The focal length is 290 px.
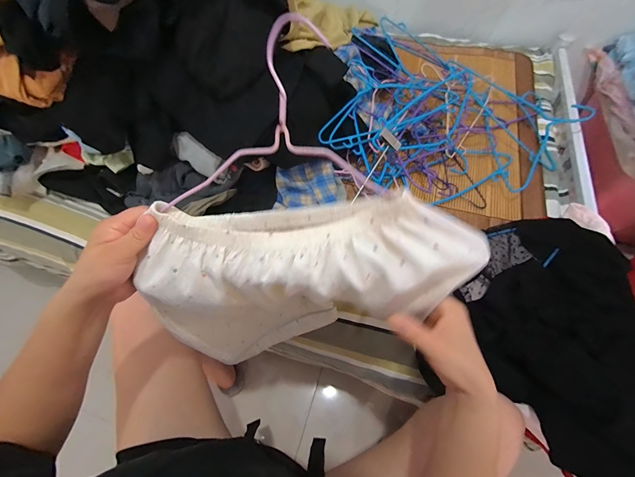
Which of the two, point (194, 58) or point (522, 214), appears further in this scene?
point (522, 214)

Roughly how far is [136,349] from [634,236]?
152.7cm

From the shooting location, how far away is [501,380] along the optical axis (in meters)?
0.511

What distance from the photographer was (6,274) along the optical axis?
1.327 metres

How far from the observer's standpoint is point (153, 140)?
0.602 meters

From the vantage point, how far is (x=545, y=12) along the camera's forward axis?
3.609 ft

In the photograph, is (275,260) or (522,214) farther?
(522,214)

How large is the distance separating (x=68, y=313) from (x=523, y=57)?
1.480 metres

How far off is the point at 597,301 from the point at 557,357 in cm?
13.2

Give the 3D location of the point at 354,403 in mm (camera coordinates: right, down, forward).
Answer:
(111, 497, 887)

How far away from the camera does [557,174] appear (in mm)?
817

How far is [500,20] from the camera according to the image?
3.768 feet

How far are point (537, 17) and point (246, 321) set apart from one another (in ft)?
4.935

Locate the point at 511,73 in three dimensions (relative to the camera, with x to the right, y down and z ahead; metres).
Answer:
(0.666, -0.564, 1.006)

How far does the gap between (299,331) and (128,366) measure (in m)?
0.303

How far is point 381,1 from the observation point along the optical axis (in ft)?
3.852

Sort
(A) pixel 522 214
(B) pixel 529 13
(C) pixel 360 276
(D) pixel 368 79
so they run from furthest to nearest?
(B) pixel 529 13, (D) pixel 368 79, (A) pixel 522 214, (C) pixel 360 276

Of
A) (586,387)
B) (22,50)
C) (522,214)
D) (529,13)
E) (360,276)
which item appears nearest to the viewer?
(360,276)

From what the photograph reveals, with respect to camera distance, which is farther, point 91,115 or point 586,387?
point 91,115

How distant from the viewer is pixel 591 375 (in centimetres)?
45.7

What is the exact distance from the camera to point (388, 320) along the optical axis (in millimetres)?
307

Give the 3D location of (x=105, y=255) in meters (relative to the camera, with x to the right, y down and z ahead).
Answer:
(-0.218, 0.018, 0.302)

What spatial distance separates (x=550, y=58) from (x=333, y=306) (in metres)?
1.226
